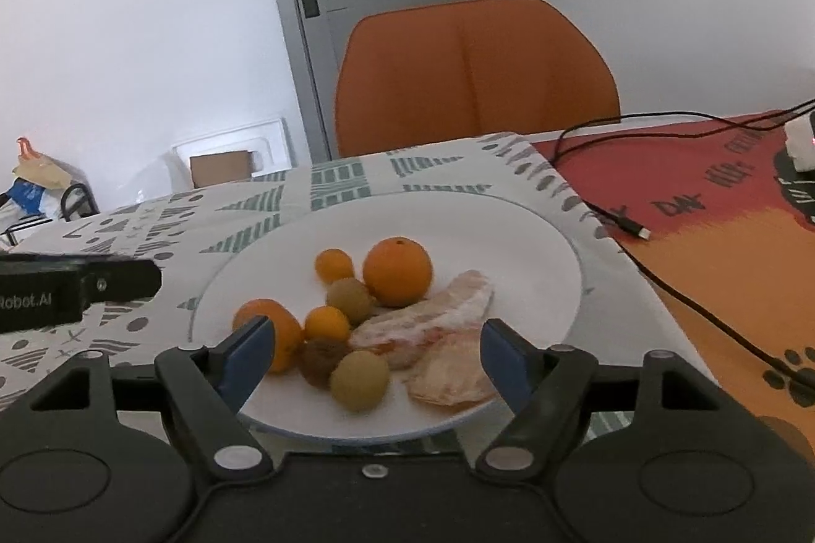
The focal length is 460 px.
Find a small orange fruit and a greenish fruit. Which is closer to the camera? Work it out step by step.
Small orange fruit: at (332, 265), depth ~ 28.9 cm
Greenish fruit: at (349, 297), depth ~ 24.9 cm
Compare the depths: 24.9 < 28.9
Closer to the camera: greenish fruit
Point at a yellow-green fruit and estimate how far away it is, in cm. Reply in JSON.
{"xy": [359, 381], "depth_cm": 19.3}
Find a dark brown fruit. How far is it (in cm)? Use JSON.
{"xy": [323, 362], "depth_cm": 21.0}
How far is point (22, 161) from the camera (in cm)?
156.3
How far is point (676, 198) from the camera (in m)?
0.333
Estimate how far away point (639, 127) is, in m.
0.505
